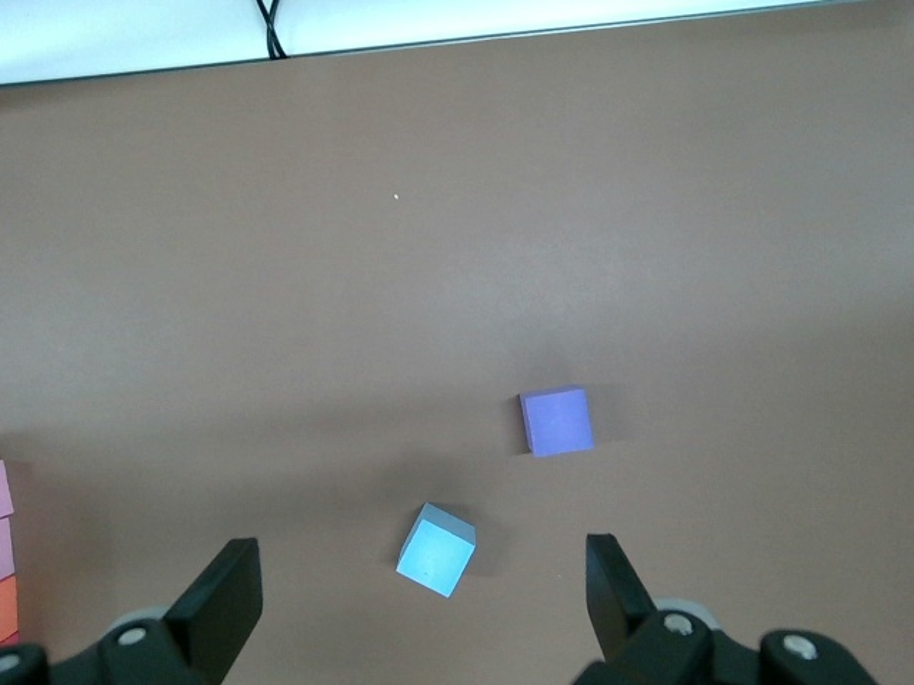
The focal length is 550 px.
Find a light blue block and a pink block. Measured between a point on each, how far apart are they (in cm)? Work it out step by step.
Light blue block: pixel (439, 545), depth ≈ 54.8 cm
Pink block: pixel (4, 484), depth ≈ 60.5 cm
Difference across the image ≈ 48.4 cm
Depth difference = 60.5 - 54.8 = 5.7 cm
Straight-line distance = √(difference across the image² + depth difference²) = √(48.4² + 5.7²) = 48.7 cm
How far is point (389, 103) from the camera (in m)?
0.603
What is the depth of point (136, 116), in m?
0.605
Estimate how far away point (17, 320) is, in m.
0.605
